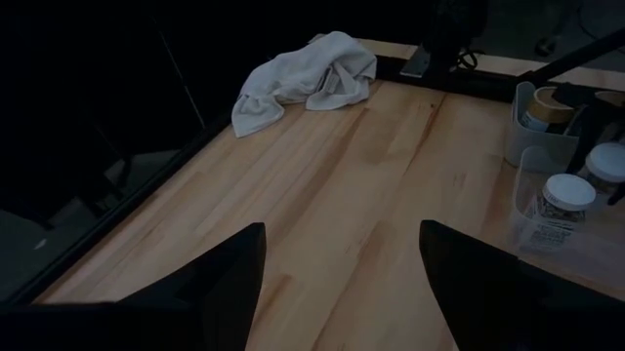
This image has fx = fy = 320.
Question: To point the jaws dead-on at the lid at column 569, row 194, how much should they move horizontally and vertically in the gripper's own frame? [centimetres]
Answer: right: 26.9, down: 7.8

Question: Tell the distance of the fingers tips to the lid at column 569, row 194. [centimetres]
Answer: 35.6

